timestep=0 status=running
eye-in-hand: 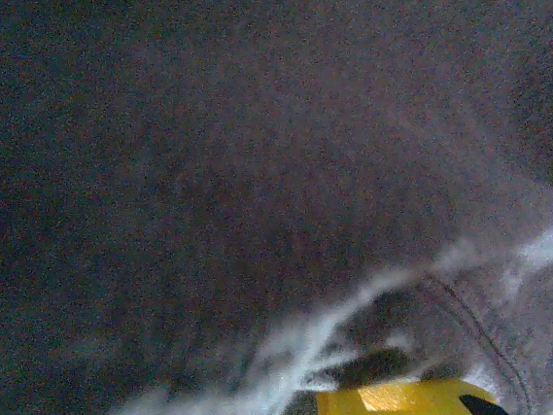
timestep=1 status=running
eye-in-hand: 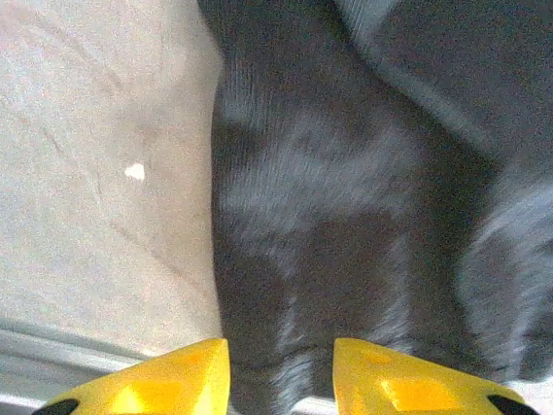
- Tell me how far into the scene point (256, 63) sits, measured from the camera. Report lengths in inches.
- 3.5 inches
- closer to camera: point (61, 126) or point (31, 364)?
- point (61, 126)
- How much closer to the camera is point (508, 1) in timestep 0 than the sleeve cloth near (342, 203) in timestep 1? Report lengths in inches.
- 0.9 inches
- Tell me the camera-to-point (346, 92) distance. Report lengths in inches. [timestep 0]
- 3.2 inches
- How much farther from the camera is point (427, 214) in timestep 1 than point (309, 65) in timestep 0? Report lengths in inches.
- 1.3 inches
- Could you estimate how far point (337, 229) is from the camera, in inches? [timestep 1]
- 4.4 inches
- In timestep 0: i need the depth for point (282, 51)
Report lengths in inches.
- 3.0 inches
